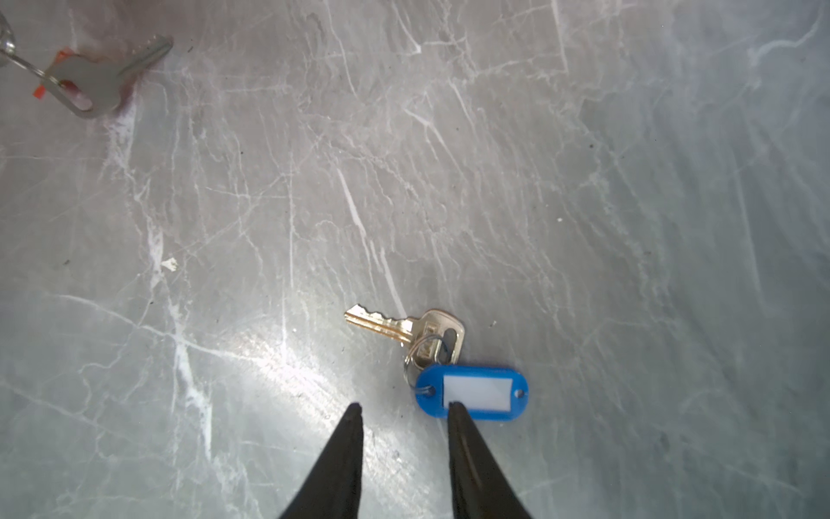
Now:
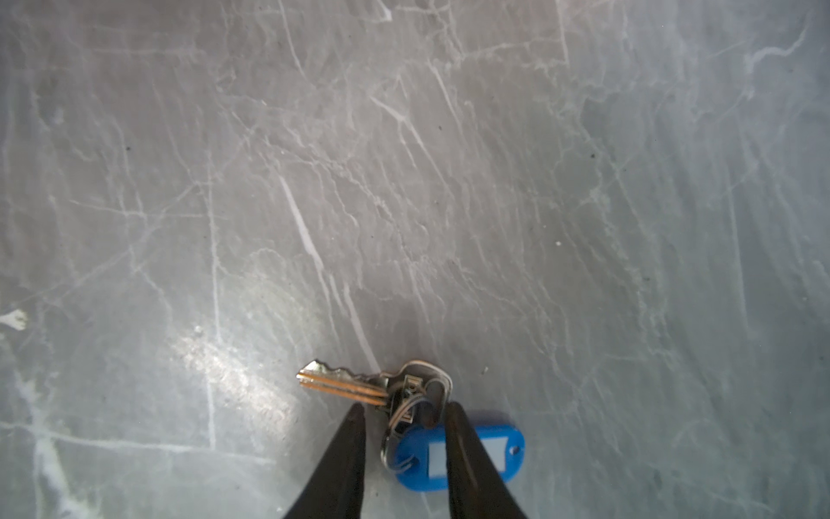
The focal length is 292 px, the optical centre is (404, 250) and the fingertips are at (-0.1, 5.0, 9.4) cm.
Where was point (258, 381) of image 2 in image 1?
[317, 317]
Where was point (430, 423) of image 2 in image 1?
[445, 361]
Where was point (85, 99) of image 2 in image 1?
[219, 122]
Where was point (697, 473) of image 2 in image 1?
[710, 442]
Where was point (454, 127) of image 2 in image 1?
[468, 128]
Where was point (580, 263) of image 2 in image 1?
[581, 237]
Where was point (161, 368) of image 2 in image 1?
[254, 302]
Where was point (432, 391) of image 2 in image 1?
[448, 336]
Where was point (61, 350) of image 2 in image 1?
[195, 286]
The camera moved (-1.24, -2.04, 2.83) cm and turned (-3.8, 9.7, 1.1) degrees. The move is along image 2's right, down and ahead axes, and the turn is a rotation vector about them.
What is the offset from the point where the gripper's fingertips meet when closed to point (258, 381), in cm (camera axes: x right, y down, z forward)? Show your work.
Same point in image 1: (317, 317)
Lens distortion: small
With the camera's turn undone = (317, 317) rotated by (3.8, -9.7, -1.1) degrees = (263, 303)
Disparity in y = 303 - 381 = -78 px
Pixels from centre = 303 - 250 = 53 px
Depth = (focal length × move down - pixels from centre × move ahead) / disparity = (292 × (-2.04) - 53 × 2.83) / (-78) = (-595.68 - 149.99) / (-78) = -745.67 / (-78) = 9.6 cm
Right of the camera ≈ -4.8 cm
Down from the camera ≈ 4.0 cm
Offset = (right, down, depth) - fingertips = (-4.8, 4.0, 9.6) - (-0.1, 5.0, 9.4) = (-4.7, -1.0, 0.2) cm
Between the fingers? maybe
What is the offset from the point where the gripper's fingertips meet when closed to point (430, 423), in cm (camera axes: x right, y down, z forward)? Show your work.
Same point in image 1: (445, 361)
Lens distortion: small
With the camera's turn undone = (445, 361) rotated by (3.8, -9.7, -1.1) degrees = (397, 338)
Disparity in y = 338 - 423 = -85 px
Pixels from centre = 338 - 250 = 88 px
Depth = (focal length × move down - pixels from centre × move ahead) / disparity = (292 × (-2.04) - 88 × 2.83) / (-85) = (-595.68 - 249.04) / (-85) = -844.72 / (-85) = 9.9 cm
Right of the camera ≈ 0.9 cm
Down from the camera ≈ 5.5 cm
Offset = (right, down, depth) - fingertips = (0.9, 5.5, 9.9) - (-0.1, 5.0, 9.4) = (1.0, 0.5, 0.5) cm
Between the fingers? yes
